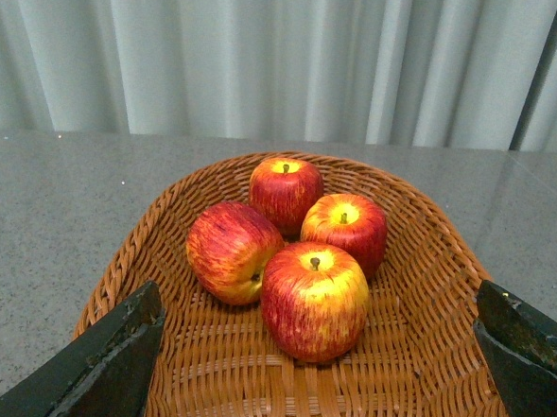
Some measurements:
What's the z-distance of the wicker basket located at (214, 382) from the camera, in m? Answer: 0.236 m, roughly.
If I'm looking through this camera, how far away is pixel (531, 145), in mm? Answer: Looks like 639 mm.
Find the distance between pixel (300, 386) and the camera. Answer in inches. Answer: Maybe 9.2 in.
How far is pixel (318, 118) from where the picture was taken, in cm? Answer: Looks like 63.3 cm.
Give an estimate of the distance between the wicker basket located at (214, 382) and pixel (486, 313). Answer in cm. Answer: Straight line: 19.0 cm.
